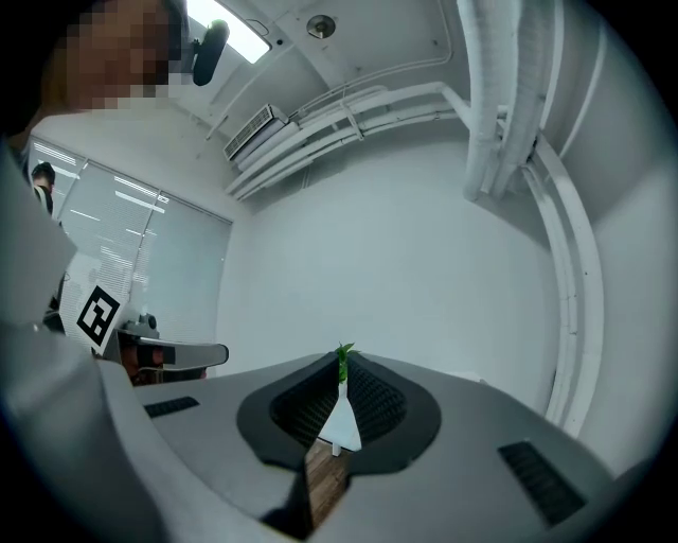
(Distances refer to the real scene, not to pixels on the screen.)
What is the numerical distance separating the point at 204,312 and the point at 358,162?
8.317ft

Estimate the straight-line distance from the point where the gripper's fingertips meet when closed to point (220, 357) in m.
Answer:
0.161

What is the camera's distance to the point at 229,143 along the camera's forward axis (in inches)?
53.47

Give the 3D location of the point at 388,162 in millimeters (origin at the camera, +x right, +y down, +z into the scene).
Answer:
(441, -1042, 1319)

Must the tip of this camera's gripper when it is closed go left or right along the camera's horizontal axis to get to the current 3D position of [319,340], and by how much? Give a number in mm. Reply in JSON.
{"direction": "left", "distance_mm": 177}

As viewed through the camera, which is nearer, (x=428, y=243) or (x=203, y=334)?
(x=428, y=243)

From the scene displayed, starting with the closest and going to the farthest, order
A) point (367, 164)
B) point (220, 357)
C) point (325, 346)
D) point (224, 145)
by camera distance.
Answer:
point (220, 357), point (325, 346), point (367, 164), point (224, 145)

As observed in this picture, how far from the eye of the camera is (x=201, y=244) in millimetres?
1650

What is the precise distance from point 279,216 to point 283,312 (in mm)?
1196

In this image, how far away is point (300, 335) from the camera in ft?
4.461

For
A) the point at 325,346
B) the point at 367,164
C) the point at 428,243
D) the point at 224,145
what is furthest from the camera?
the point at 224,145

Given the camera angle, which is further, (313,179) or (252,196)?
(252,196)

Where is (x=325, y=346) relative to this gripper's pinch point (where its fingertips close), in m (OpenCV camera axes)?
(-0.121, 0.540, 1.117)

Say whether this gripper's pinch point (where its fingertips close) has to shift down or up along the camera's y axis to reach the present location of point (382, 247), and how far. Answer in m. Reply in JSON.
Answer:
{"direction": "up", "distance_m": 0.241}

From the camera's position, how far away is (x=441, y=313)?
89.9cm

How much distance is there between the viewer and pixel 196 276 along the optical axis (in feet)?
5.202

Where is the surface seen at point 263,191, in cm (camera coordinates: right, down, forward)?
(-128.8, -133.5, 232.3)

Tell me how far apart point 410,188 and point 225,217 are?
2316 mm

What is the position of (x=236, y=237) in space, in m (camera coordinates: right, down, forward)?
(-1.537, -0.522, 2.082)

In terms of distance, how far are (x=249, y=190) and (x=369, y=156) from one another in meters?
1.653

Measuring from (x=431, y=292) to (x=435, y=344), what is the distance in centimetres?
33.1

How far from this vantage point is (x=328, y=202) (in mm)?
1547

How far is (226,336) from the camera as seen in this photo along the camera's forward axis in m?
1.797

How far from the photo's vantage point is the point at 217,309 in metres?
1.794

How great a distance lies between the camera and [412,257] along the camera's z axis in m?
1.059

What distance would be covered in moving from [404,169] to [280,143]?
4.176 ft

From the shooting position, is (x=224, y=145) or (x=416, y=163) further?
(x=224, y=145)
